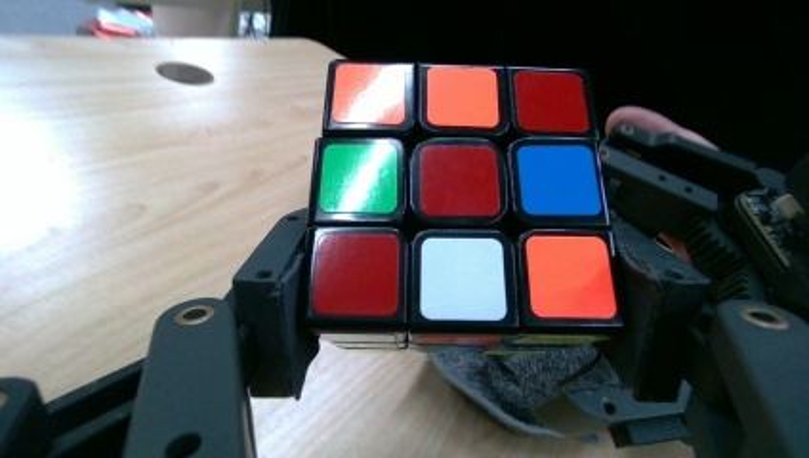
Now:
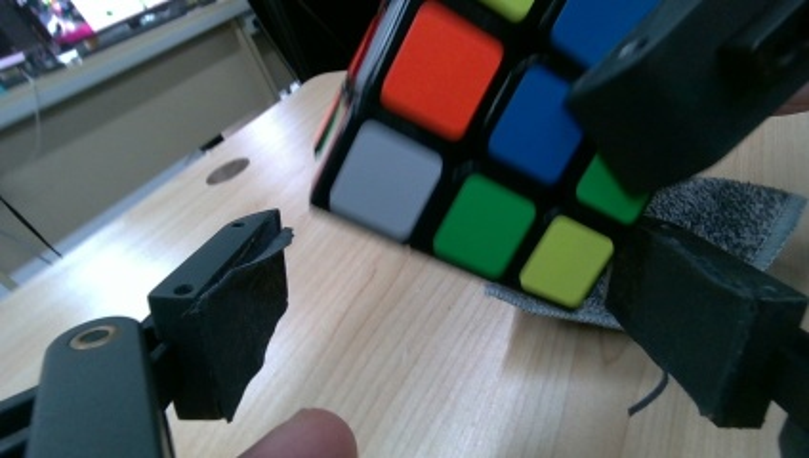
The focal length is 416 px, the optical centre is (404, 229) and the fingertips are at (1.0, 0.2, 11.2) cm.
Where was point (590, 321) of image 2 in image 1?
[474, 398]
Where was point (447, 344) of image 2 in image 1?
[357, 366]
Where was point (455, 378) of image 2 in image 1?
[355, 401]
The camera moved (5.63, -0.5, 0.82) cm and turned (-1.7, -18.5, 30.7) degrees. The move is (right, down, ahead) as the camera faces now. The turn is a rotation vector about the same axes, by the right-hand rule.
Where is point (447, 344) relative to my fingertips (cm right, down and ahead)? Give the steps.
In image 1: (357, 366)
Lens distortion: small
Without the rotation = (357, 366) rotated by (1.7, 18.5, -30.7) degrees = (563, 327)
Parallax in x = 563 - 447 = 116 px
Pixels from centre = 563 - 404 = 159 px
Depth = (focal length * move right - pixels from centre * move ahead) / parallax = (416 * 5.63 - 159 * 0.82) / 116 = (2342.08 - 130.38) / 116 = 2211.7 / 116 = 19.1 cm
Right of the camera = (x - centre x) * depth / focal length = (447 - 404) * 19.1 / 416 = 2.0 cm
Down from the camera = (y - centre y) * depth / focal length = (344 - 229) * 19.1 / 416 = 5.3 cm
Offset = (right, down, depth) - fingertips = (2.0, 5.3, 19.1) - (1.0, 0.2, 11.2) = (1.0, 5.1, 7.9) cm
Between the fingers? no
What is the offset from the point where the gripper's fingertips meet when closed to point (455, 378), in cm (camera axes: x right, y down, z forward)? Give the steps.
In image 1: (355, 401)
Lens distortion: small
Without the rotation = (355, 401) rotated by (1.7, 18.5, -30.7) degrees = (580, 360)
Parallax in x = 580 - 455 = 125 px
Pixels from centre = 580 - 404 = 176 px
Depth = (focal length * move right - pixels from centre * move ahead) / parallax = (416 * 5.63 - 176 * 0.82) / 125 = (2342.08 - 144.32) / 125 = 2197.76 / 125 = 17.6 cm
Right of the camera = (x - centre x) * depth / focal length = (455 - 404) * 17.6 / 416 = 2.2 cm
Down from the camera = (y - centre y) * depth / focal length = (378 - 229) * 17.6 / 416 = 6.3 cm
Offset = (right, down, depth) - fingertips = (2.2, 6.3, 17.6) - (1.0, 0.2, 11.2) = (1.2, 6.1, 6.4) cm
Between the fingers? no
